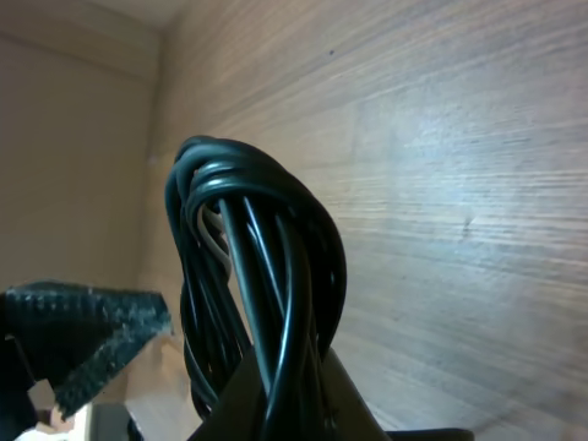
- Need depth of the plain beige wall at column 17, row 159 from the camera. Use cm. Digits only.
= 69.3
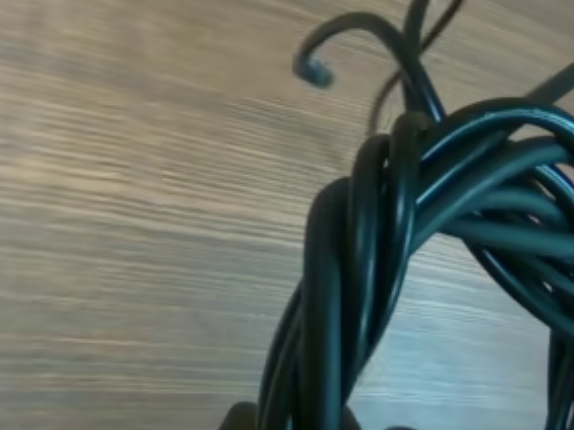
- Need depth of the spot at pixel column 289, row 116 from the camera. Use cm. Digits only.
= 29.8
